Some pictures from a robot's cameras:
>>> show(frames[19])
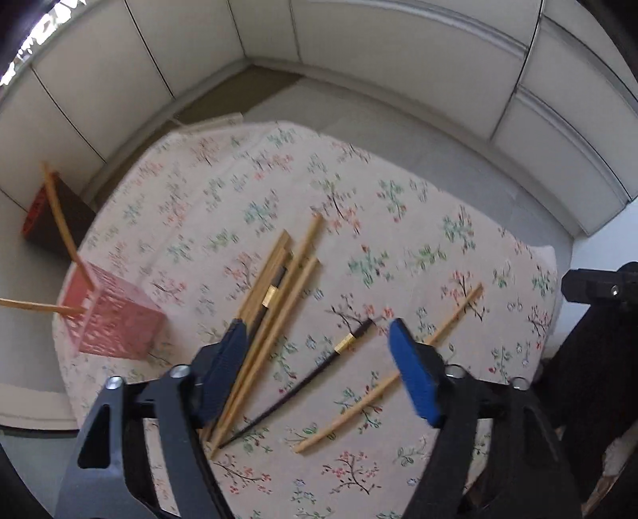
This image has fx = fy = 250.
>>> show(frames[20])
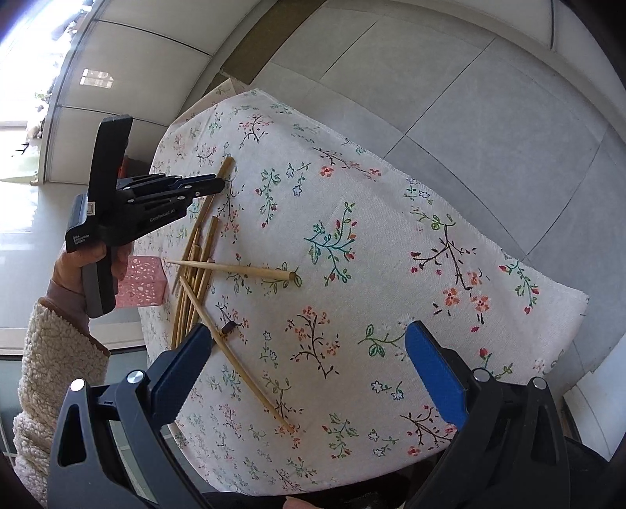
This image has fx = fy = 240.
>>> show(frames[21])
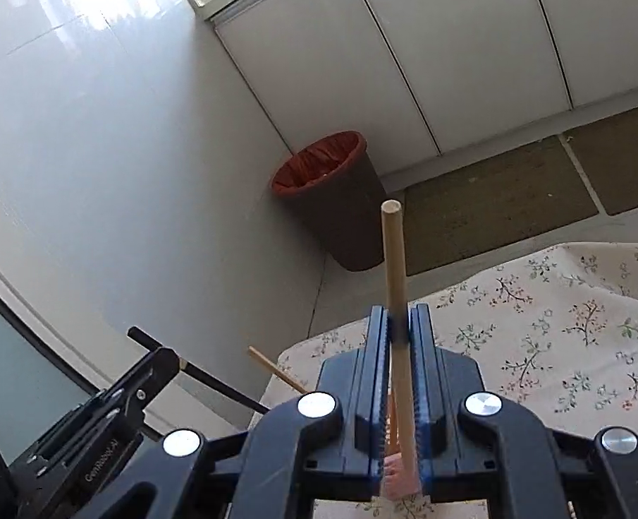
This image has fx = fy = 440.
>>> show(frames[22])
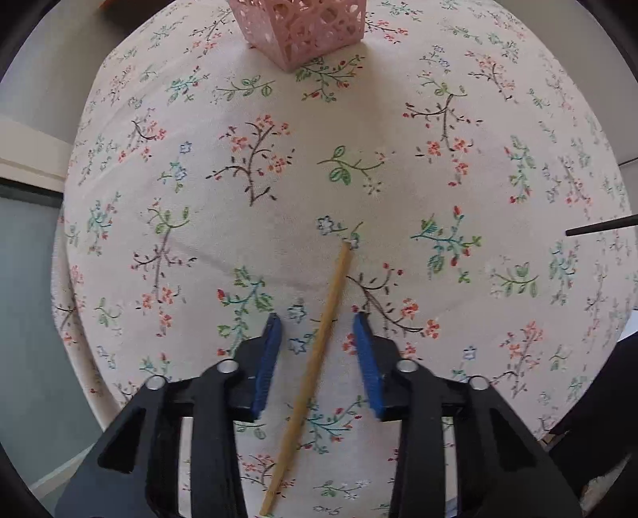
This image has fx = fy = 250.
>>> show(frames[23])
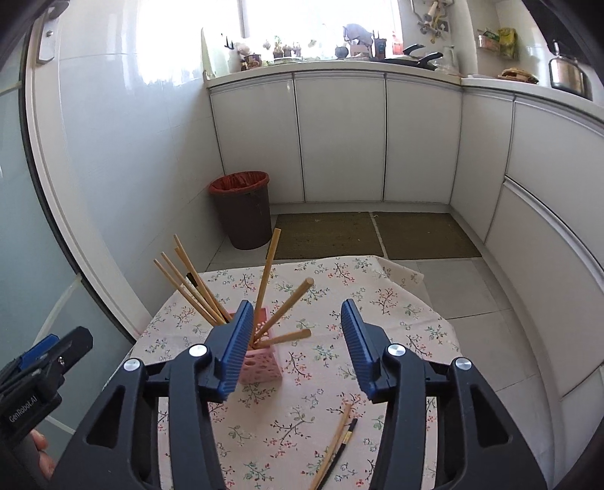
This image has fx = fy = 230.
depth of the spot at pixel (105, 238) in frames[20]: 15.7 cm.
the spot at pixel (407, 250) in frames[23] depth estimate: 93.6 cm.
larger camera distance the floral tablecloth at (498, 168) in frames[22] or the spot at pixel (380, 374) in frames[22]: The floral tablecloth at (498, 168) in frames[22].
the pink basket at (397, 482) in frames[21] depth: 38.4 cm.
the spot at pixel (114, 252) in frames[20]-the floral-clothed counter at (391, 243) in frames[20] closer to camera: The floral-clothed counter at (391, 243) in frames[20].
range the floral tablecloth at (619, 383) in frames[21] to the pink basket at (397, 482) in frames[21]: 24.6 cm.
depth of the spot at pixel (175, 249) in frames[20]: 34.4 cm.
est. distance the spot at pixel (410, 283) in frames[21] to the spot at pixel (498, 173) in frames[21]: 41.5 cm.
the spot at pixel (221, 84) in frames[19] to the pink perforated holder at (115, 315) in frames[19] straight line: 122.0 cm.
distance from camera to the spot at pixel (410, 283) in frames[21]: 102.9 cm.
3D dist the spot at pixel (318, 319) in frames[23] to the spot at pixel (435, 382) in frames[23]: 34.8 cm.
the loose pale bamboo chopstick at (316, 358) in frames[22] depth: 12.5 cm.
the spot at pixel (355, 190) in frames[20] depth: 15.7 cm.
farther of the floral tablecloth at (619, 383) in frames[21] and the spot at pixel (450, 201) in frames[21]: The spot at pixel (450, 201) in frames[21].
